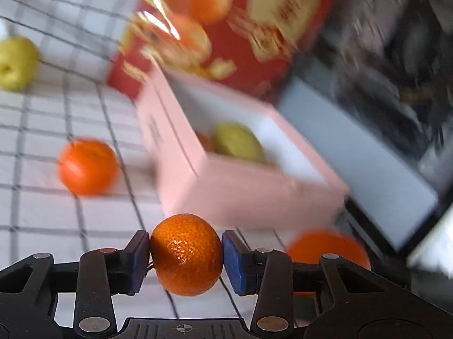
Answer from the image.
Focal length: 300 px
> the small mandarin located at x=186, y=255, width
1.2 inches.
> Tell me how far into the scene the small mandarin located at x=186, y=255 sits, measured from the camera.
4.8 inches.
